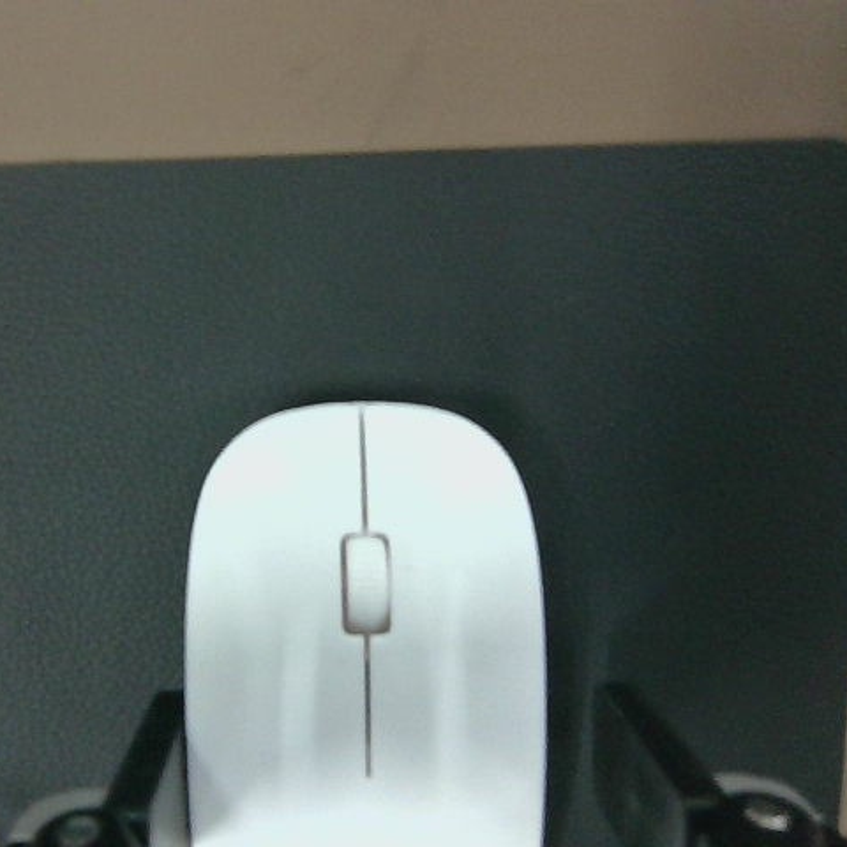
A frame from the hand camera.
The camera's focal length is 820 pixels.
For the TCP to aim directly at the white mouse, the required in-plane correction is 6 mm left and 20 mm up.
